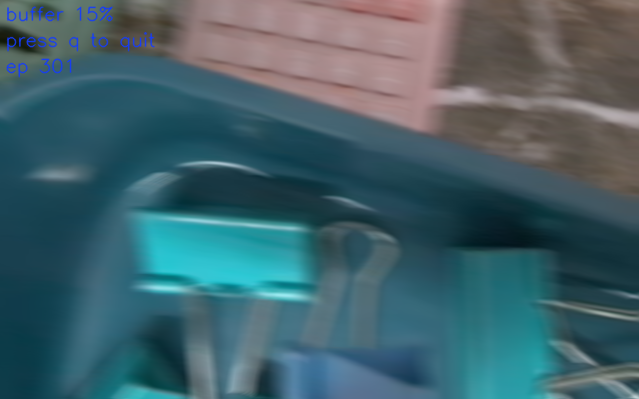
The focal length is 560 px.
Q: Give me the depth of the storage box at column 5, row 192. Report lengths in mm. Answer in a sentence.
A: That's 139 mm.
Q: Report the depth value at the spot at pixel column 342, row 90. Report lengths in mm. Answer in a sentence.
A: It's 163 mm away.
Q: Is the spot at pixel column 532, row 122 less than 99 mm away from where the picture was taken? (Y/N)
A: N
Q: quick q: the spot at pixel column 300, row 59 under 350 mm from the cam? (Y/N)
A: Y
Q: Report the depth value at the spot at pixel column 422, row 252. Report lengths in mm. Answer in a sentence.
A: It's 173 mm away.
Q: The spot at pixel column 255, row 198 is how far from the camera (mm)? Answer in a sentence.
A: I'd estimate 180 mm.
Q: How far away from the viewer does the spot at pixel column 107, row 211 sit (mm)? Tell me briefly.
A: 181 mm.
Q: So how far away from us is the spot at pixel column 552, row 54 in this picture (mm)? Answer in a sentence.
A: The spot at pixel column 552, row 54 sits about 168 mm away.
